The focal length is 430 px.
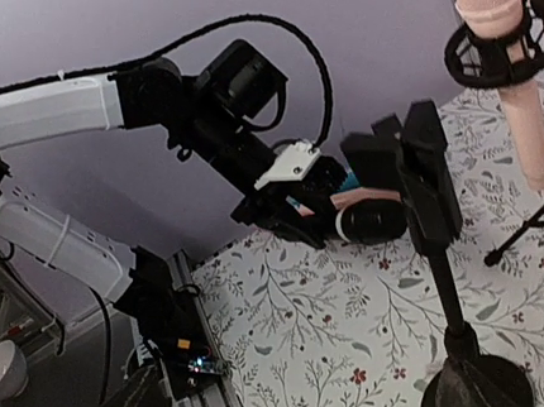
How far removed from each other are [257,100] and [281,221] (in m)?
0.127

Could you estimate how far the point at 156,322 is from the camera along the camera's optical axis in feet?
1.739

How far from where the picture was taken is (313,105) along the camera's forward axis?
0.763 m

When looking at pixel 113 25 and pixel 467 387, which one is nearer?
pixel 467 387

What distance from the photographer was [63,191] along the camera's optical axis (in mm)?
666

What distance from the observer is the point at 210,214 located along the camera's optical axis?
2.546ft

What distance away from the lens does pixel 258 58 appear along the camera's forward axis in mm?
424

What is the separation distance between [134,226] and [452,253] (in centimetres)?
52.1

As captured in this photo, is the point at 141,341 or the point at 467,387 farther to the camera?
the point at 141,341

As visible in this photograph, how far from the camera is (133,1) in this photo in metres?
0.581

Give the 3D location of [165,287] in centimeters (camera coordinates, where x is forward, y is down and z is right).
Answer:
(52.8, 10.7, -13.5)

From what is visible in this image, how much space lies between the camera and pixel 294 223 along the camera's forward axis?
1.476ft

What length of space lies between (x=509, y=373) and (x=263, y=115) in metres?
0.531

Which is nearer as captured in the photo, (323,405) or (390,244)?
(323,405)

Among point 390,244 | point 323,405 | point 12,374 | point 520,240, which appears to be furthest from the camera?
point 12,374

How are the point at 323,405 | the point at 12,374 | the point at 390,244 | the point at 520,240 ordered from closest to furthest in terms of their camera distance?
the point at 323,405 < the point at 520,240 < the point at 390,244 < the point at 12,374

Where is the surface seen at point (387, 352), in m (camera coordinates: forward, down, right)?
(0.451, 0.167, 0.127)

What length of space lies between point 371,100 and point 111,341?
25.34 inches

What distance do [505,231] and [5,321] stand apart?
105.7cm

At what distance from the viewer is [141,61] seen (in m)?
0.421

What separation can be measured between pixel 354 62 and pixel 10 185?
1.977 ft

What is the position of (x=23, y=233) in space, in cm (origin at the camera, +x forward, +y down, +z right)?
(43.8, 3.8, -28.4)

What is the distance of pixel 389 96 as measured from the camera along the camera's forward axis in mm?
807
